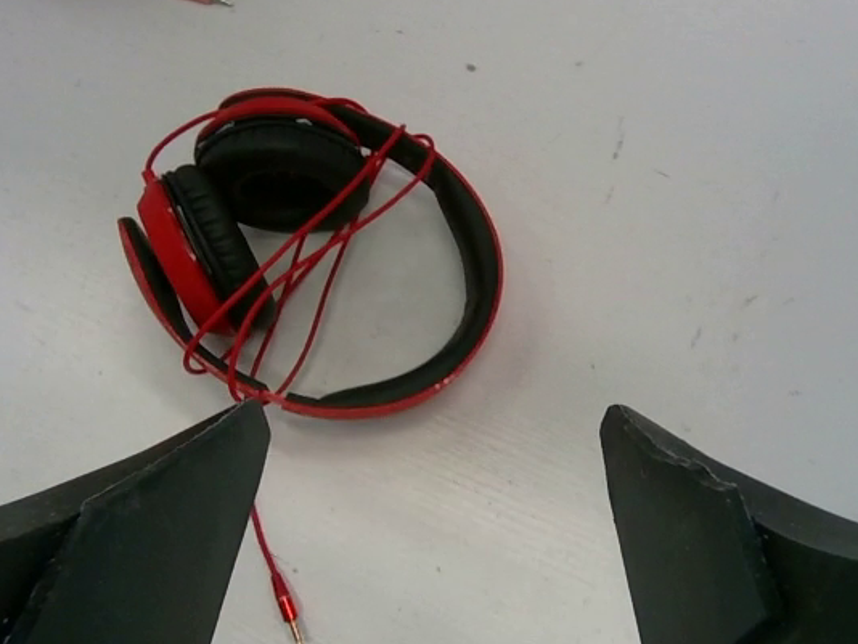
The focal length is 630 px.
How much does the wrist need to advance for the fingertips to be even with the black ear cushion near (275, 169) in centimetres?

18.4

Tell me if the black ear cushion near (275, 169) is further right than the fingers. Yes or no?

no

